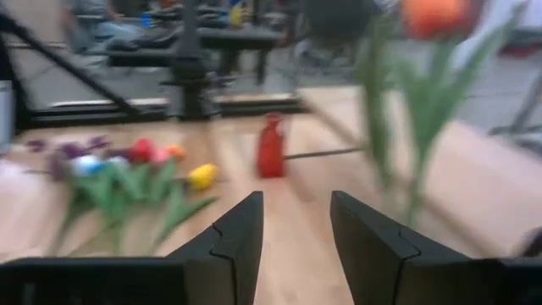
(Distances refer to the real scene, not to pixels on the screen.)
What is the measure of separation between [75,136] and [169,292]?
687 millimetres

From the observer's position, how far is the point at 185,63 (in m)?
0.641

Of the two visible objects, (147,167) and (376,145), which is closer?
(376,145)

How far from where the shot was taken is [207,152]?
1.861 feet

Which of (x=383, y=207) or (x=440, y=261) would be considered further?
(x=383, y=207)

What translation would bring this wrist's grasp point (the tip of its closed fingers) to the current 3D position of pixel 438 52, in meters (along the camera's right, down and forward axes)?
(0.113, -0.093, 0.093)

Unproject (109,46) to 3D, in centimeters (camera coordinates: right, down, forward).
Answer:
(-64.6, -42.7, 108.2)

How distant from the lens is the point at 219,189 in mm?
466

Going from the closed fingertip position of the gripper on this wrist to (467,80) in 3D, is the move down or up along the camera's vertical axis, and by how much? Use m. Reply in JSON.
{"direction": "up", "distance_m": 0.075}

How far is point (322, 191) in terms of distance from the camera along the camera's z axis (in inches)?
18.88

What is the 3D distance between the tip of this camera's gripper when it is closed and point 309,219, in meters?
0.322

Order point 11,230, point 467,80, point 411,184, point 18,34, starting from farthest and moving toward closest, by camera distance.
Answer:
point 18,34
point 11,230
point 411,184
point 467,80

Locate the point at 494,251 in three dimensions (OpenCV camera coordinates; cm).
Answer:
(15.8, 6.9, 19.2)

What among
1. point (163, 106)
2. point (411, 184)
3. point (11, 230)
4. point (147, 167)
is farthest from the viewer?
point (163, 106)

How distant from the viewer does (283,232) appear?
1.278 feet

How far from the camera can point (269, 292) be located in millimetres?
309

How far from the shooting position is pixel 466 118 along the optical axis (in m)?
3.127

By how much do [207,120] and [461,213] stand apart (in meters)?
0.596

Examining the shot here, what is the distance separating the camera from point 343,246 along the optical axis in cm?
9.2

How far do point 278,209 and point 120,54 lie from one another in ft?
3.275

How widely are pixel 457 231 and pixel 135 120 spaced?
674 mm

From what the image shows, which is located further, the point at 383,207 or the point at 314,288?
the point at 383,207

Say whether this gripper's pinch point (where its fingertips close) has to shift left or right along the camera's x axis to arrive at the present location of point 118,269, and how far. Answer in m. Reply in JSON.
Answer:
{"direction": "left", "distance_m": 0.030}

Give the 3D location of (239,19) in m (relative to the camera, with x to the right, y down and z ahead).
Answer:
(-0.168, -0.693, 1.410)

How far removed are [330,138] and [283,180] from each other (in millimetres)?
226

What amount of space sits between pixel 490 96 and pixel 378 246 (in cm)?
504.9

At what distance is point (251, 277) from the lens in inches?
3.06
